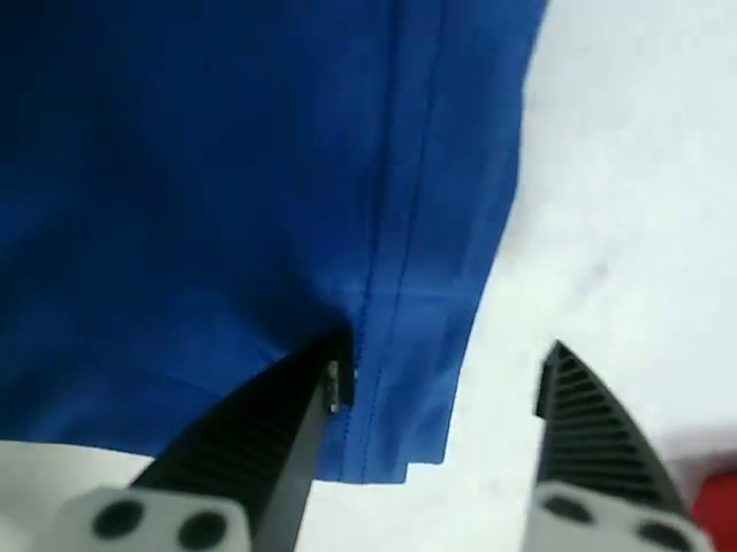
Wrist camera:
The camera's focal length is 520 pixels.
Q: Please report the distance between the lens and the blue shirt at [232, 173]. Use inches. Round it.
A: About 5 inches
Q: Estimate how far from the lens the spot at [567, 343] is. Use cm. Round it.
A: About 15 centimeters
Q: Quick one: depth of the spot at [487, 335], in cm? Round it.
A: About 15 centimeters
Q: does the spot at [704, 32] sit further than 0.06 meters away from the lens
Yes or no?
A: Yes
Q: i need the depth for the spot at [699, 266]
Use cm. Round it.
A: About 13 centimeters
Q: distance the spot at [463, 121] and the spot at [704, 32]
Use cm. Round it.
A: About 5 centimeters
